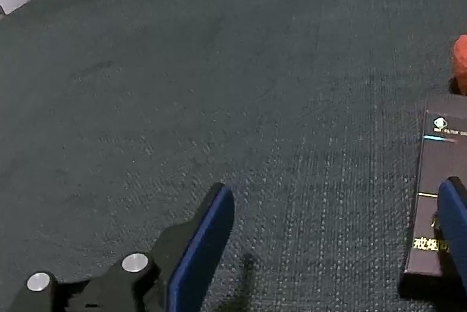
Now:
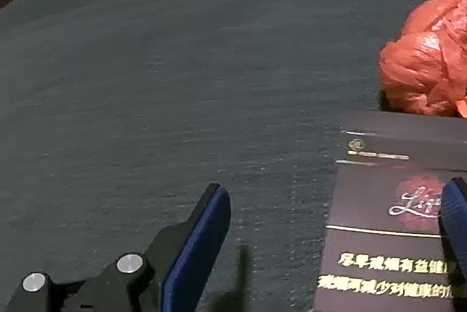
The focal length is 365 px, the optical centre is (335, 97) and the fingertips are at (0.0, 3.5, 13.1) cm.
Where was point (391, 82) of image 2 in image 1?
[465, 71]
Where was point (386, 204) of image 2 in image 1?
out of view
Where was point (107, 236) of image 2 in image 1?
[181, 210]
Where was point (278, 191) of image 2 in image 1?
[362, 167]
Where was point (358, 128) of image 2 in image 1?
[439, 109]
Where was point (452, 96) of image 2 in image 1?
out of view
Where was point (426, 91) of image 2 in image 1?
out of view
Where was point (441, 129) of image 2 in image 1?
out of view
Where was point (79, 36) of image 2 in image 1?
[134, 20]
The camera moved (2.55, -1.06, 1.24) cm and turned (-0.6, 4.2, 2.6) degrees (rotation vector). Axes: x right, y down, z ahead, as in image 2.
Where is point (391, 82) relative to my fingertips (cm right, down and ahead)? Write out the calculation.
In image 1: (465, 71)
Lens distortion: too large to triangulate
Estimated depth ≈ 16.3 cm
Right of the camera = (x - centre x) * depth / focal length = (391 - 335) * 16.3 / 365 = 2.5 cm
Down from the camera = (y - centre y) * depth / focal length = (82 - 97) * 16.3 / 365 = -0.7 cm
From the fingertips = (right, down, depth) - fingertips = (2.5, -0.7, 16.3) - (0.0, 3.5, 13.1) = (2.5, -4.2, 3.2) cm
If I closed now, would that point be between the fingertips? no
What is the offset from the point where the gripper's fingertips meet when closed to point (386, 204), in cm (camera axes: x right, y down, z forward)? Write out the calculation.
In image 1: out of view, so can't triangulate
Estimated depth ≈ 12.4 cm
Right of the camera ≈ 1.8 cm
Down from the camera ≈ 3.8 cm
From the fingertips = (right, down, depth) - fingertips = (1.8, 3.8, 12.4) - (0.0, 3.5, 13.1) = (1.8, 0.3, -0.7) cm
If I closed now, would that point be between the fingertips? yes
